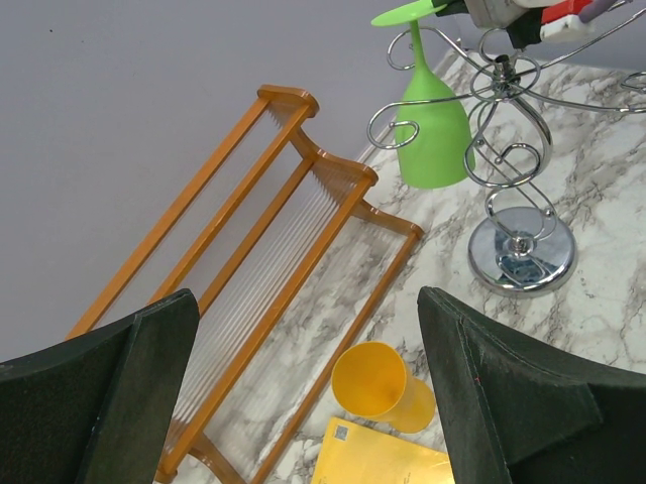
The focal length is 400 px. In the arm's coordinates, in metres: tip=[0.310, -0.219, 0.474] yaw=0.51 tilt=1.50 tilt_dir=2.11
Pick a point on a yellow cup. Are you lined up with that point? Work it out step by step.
Yellow cup: at (375, 387)
Where the gripper would land, going straight down: (473, 453)
Error right in the picture ≈ -0.093 m
Error up in the picture ≈ 0.071 m
Picture right, in the arm's axes = (cos(yaw), sin(yaw)) = (cos(0.51), sin(0.51)) = (0.873, 0.488)
Picture up, in the arm's axes = (-sin(yaw), cos(yaw)) = (-0.488, 0.873)
Move = error right × picture right + error up × picture up = -0.093 × (0.873, 0.488) + 0.071 × (-0.488, 0.873) = (-0.116, 0.017) m
Goal = tip + move = (0.310, -0.219) + (-0.116, 0.017) = (0.194, -0.202) m
Length of the move = √((-0.116)² + 0.017²) = 0.117 m
Lined up (within 0.02 m)? 0.117 ≥ 0.02, so no
